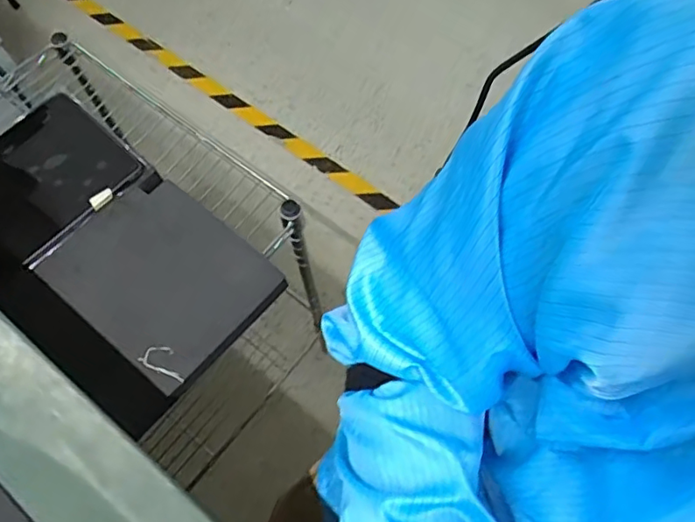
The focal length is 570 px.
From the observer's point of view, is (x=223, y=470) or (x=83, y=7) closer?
(x=223, y=470)

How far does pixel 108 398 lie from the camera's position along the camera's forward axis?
0.538 m

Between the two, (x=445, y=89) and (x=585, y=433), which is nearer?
(x=585, y=433)

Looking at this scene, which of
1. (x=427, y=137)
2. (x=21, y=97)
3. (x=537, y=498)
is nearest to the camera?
(x=537, y=498)

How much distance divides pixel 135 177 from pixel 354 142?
0.756 meters

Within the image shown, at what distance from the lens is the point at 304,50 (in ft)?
4.805

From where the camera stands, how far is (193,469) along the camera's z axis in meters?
0.963

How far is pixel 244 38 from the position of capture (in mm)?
1446

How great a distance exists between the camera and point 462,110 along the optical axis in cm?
128.6

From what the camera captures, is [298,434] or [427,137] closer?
[298,434]

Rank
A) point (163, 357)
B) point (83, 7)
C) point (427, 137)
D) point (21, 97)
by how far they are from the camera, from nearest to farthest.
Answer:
point (163, 357) < point (21, 97) < point (427, 137) < point (83, 7)

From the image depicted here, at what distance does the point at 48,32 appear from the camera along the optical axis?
1534mm

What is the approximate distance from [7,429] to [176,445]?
2.051 ft

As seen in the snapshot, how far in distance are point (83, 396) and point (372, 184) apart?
95.4 cm

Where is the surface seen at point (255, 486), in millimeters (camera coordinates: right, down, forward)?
(-161, 393, 991)

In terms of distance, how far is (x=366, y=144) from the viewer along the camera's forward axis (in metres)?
1.323

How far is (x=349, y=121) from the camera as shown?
1359 millimetres

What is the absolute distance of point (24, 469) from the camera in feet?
1.227

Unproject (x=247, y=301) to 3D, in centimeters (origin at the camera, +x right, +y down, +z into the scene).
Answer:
(-10.0, 4.1, 56.8)

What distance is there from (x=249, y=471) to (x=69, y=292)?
556mm

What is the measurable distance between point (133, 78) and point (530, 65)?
1.427m

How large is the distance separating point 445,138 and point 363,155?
191mm

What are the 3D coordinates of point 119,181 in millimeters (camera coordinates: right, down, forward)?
(-252, -88, 629)
